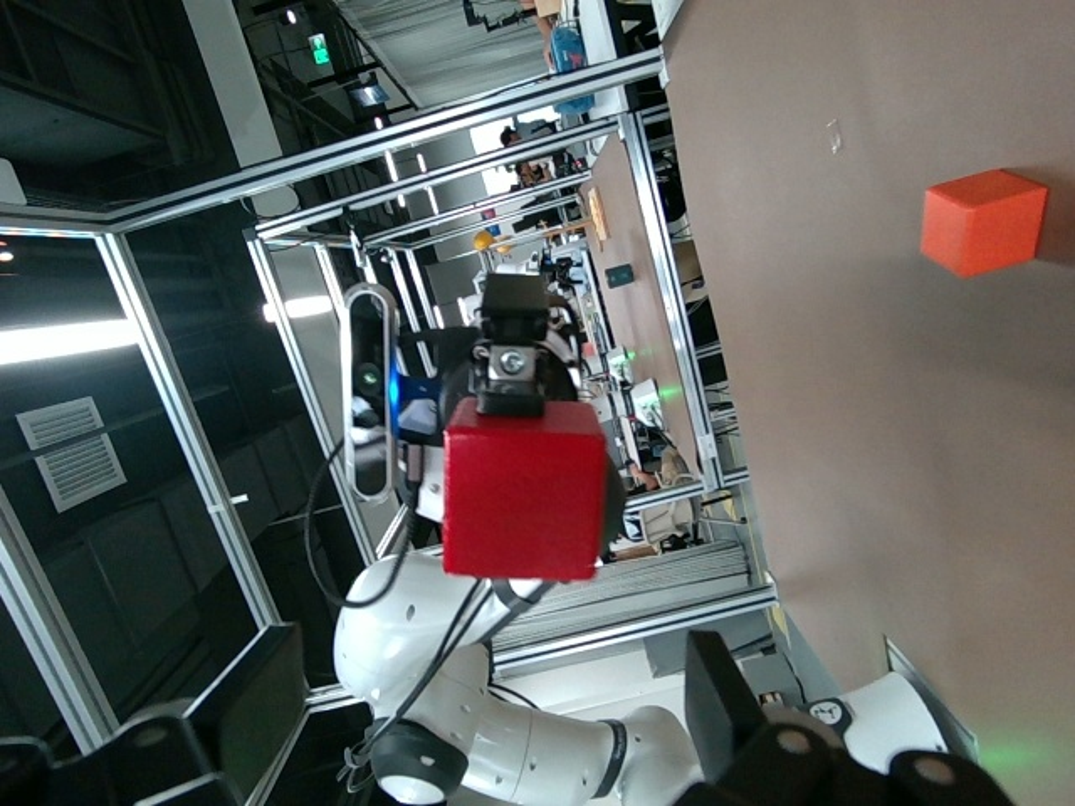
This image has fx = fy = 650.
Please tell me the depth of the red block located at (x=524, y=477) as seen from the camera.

258 millimetres

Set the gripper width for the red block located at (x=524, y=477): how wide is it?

63 millimetres

